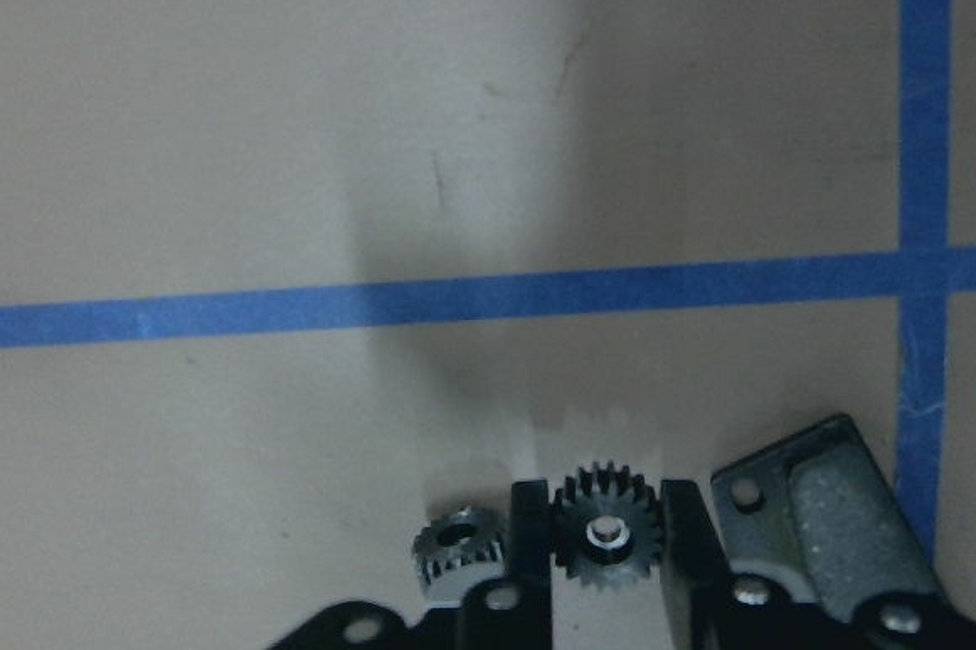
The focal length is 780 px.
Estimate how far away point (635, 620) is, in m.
0.188
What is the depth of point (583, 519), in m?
0.146
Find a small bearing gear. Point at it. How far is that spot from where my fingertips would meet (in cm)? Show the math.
Where the fingertips would meet: at (603, 529), depth ≈ 16.0 cm
Small bearing gear: at (608, 527), depth ≈ 14.9 cm
Ahead = object depth - fingertip depth = 14.9 - 16.0 = -1.1 cm
Right of the fingertips ≈ 0.0 cm
Down from the fingertips ≈ -0.4 cm
Distance = √(ahead² + right² + down²) = √((-1.1)² + 0.0² + (-0.4)²) = 1.2 cm
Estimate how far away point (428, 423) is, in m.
0.178
